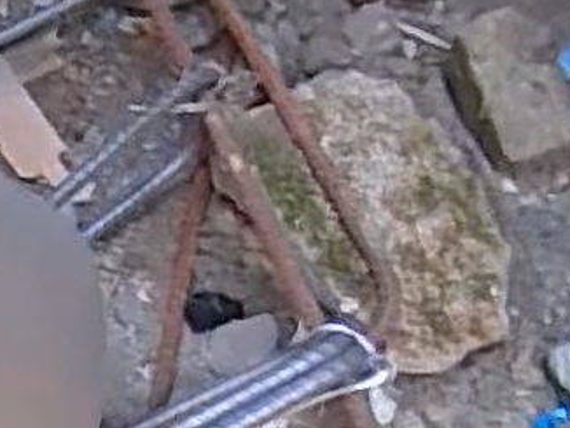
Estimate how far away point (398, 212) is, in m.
0.57
